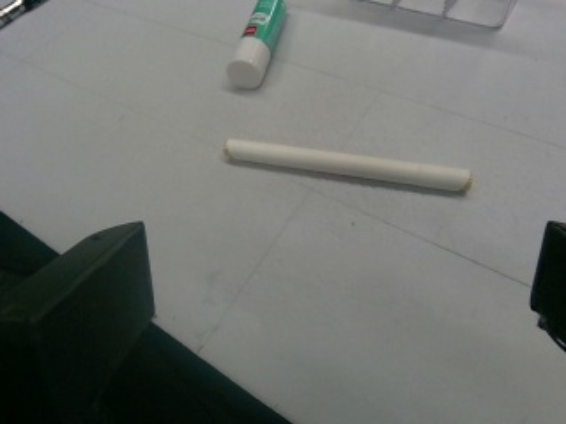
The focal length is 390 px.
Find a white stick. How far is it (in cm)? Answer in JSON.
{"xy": [427, 175], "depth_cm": 21.4}
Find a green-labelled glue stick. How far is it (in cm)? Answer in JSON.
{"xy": [246, 66], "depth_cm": 26.5}
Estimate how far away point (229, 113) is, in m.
0.273
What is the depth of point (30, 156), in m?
0.277
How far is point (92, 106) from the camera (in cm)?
29.7
